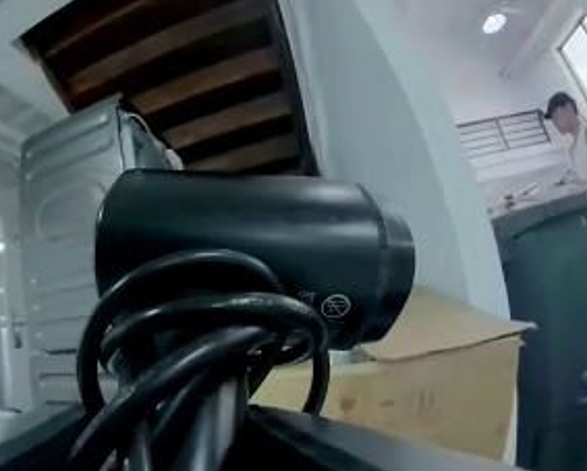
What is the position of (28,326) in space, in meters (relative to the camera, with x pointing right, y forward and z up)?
(-0.852, 0.756, -0.311)

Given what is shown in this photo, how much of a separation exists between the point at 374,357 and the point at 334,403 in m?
0.09

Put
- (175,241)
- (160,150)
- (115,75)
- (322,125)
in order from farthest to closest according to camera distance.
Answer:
1. (322,125)
2. (115,75)
3. (160,150)
4. (175,241)

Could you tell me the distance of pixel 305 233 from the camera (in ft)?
0.35

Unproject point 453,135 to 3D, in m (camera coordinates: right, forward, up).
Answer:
(0.401, 0.784, 0.238)

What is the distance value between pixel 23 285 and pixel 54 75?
4.113 ft

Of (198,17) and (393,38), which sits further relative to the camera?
(198,17)

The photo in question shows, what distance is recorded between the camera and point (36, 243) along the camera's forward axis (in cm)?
80.3

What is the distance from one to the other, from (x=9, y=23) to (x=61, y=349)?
1.49 meters

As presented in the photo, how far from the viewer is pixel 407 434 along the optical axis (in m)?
0.46

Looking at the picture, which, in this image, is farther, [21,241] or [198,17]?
[198,17]

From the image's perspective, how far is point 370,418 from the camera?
1.520 ft

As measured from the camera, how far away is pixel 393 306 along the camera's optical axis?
116 millimetres

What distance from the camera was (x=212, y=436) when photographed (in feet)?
0.24

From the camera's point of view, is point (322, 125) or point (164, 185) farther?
point (322, 125)

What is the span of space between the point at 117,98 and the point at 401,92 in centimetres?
86.2

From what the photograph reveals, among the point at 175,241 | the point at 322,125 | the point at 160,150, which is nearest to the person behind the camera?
the point at 175,241

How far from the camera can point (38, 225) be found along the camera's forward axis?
815mm

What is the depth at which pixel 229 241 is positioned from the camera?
0.10 metres

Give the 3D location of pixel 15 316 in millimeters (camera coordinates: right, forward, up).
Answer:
(-2098, 1734, -646)

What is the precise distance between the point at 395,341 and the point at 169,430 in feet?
1.71

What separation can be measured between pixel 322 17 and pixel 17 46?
1466 millimetres

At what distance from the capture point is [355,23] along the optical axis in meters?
0.93
